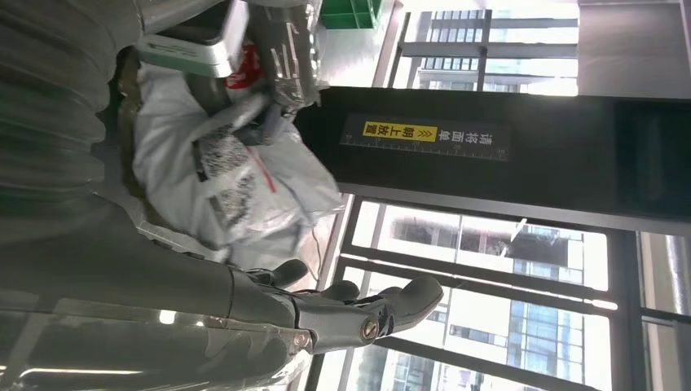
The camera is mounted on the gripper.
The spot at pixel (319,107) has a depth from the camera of 459 millimeters.
